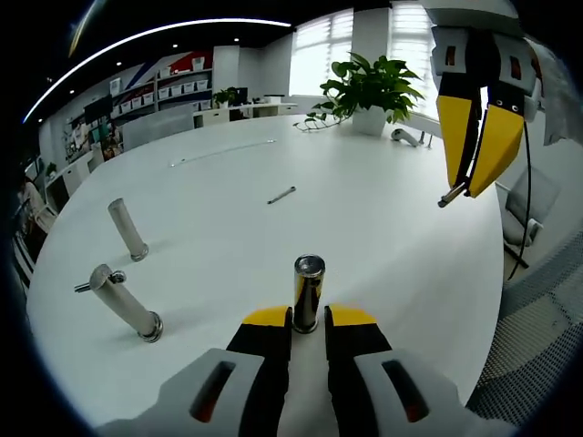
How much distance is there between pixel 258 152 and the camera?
0.409 meters

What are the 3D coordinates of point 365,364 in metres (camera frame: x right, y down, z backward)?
(0.022, 0.051, -0.052)

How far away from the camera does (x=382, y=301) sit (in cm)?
13.2

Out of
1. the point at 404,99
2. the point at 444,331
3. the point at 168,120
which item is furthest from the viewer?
the point at 168,120

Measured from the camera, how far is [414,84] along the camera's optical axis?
1577mm

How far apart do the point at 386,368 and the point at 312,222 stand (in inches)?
6.62

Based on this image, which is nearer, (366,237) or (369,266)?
(369,266)

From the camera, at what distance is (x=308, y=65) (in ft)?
9.162

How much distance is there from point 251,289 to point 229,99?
3.376 m

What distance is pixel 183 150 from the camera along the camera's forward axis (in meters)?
0.453

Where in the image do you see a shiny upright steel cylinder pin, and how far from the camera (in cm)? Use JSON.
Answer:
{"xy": [308, 278], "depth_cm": 8.1}

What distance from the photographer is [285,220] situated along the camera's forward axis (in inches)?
8.22

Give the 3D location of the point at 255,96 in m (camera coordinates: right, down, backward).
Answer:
(-1.383, -3.511, -4.419)

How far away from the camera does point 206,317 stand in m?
0.113

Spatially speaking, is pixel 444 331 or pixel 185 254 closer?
pixel 444 331

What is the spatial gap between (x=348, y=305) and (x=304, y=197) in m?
0.157

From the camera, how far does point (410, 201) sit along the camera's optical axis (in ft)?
0.868

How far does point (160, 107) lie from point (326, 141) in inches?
197.64
